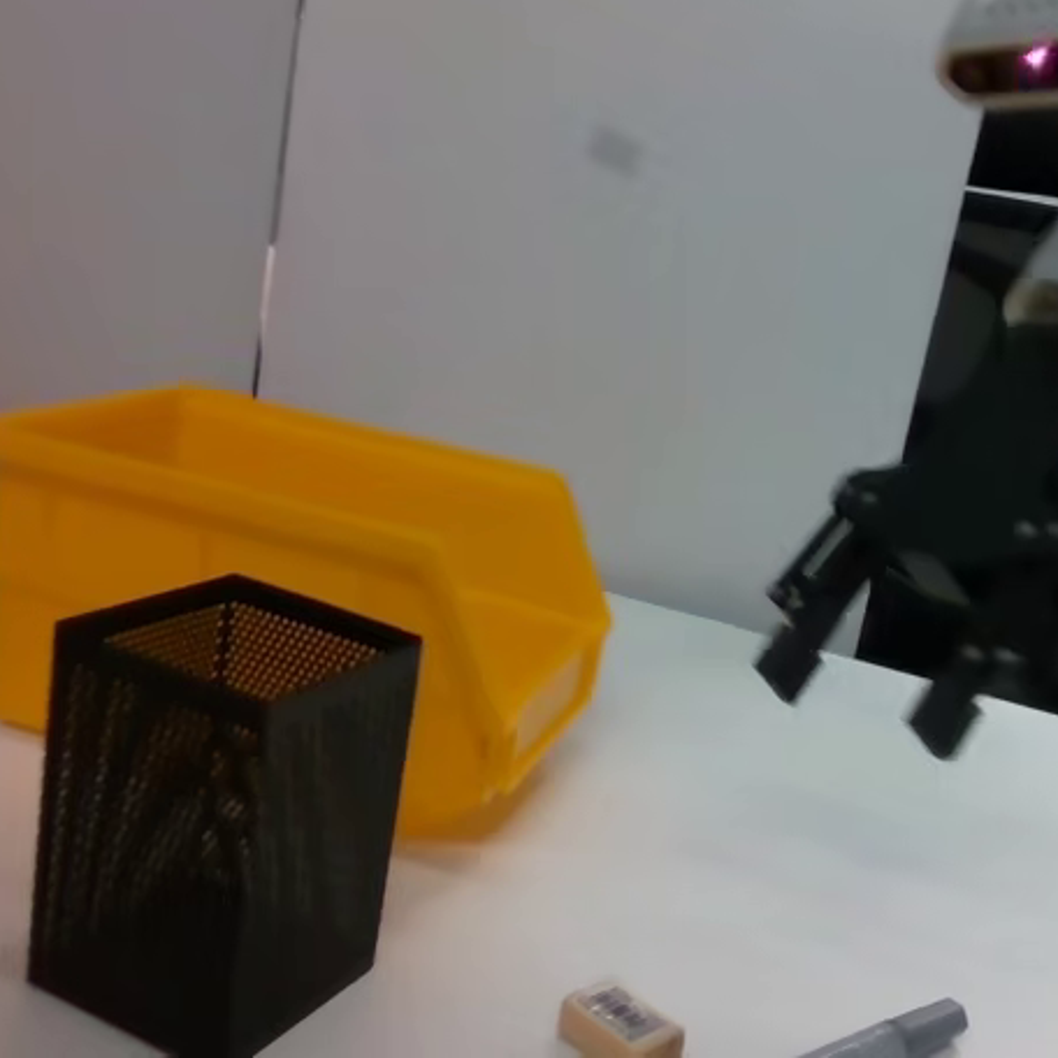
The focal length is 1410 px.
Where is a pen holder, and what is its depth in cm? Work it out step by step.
Pixel: (209, 838)
Edges: (39, 801), (393, 833)
Size in pixels = sqrt((393 - 39)^2 + (833 - 801)^2) = 355 px
Actual size ≈ 9.7 cm
Depth = focal length * actual size / size in pixels = 1410 * 9.7 / 355 = 38.5 cm
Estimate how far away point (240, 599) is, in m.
0.442
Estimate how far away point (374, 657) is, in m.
0.395
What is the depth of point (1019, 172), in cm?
172.5
